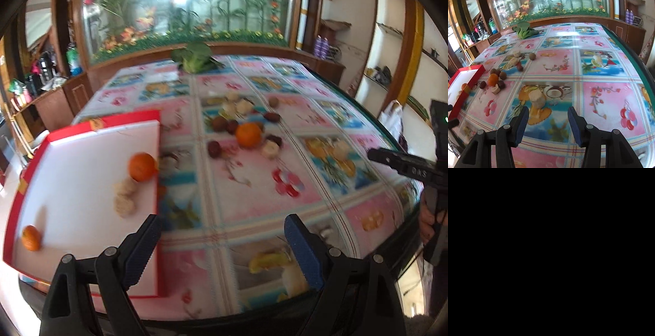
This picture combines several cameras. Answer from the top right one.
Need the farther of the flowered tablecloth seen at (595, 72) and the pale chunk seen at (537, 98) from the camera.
the flowered tablecloth

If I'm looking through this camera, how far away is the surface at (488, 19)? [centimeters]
about 107.4 centimeters

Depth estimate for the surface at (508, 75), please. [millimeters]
about 253 millimeters

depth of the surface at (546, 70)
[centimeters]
about 23.7 centimeters

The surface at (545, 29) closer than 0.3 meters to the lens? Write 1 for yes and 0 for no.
0

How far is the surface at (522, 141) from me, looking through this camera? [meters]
about 0.123 meters

